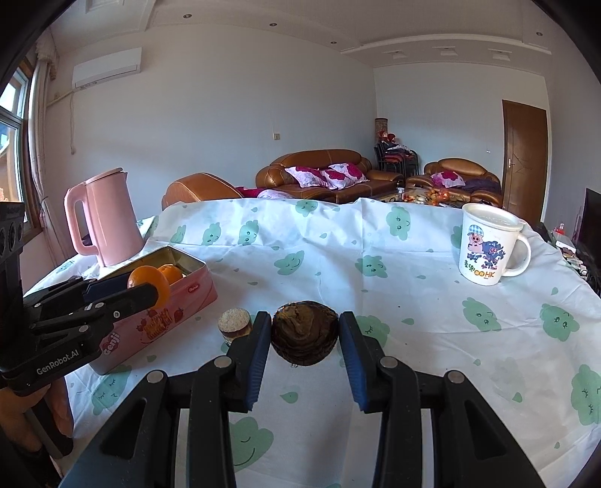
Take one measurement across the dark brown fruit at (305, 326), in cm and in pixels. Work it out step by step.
Real span ≈ 3.6 cm
Opposite edges: (305, 300), (305, 366)
Span in the image = 366 − 300 = 66 px
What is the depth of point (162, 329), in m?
0.22
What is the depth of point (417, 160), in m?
3.61
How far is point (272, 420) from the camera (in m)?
0.14
